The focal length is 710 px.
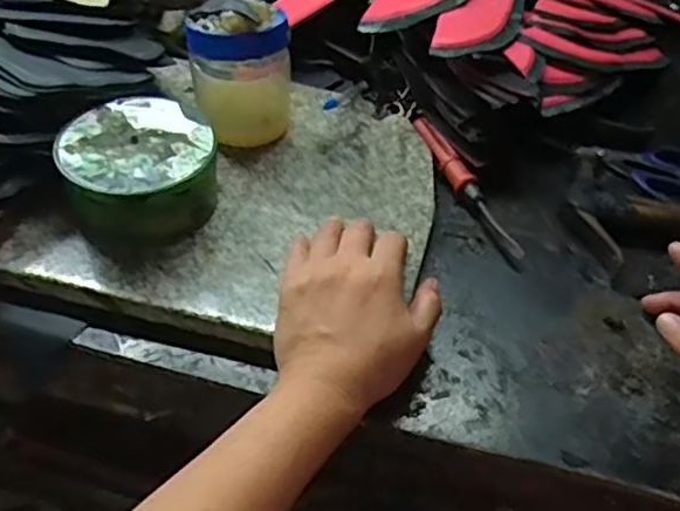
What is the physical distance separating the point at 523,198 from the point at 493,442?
240 mm

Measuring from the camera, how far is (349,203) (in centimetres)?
53.4

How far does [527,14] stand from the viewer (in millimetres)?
628

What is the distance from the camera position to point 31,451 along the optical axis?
2.917 feet

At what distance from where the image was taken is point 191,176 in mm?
474

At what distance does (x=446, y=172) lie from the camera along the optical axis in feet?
1.893

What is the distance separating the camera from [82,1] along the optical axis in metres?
0.646

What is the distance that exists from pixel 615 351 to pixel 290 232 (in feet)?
0.784

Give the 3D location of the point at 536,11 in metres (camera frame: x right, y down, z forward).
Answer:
(0.178, -0.221, 0.631)

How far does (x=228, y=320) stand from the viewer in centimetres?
45.4

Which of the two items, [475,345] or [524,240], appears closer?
[475,345]

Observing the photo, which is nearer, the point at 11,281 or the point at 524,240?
the point at 11,281

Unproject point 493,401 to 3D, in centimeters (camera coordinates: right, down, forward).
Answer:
(9.7, 9.2, 44.2)

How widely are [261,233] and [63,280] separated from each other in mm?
133

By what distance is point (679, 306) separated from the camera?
0.468 metres

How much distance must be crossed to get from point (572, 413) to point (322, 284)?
17.6 cm

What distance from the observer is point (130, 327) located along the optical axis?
47.1 centimetres

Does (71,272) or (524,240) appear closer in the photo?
(71,272)

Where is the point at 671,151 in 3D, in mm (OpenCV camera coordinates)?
(289, -91, 604)

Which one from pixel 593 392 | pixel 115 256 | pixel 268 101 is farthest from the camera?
pixel 268 101

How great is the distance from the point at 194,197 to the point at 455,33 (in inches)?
10.03

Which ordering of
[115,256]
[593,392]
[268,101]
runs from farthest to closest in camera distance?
1. [268,101]
2. [115,256]
3. [593,392]

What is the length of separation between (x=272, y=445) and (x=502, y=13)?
0.432 meters
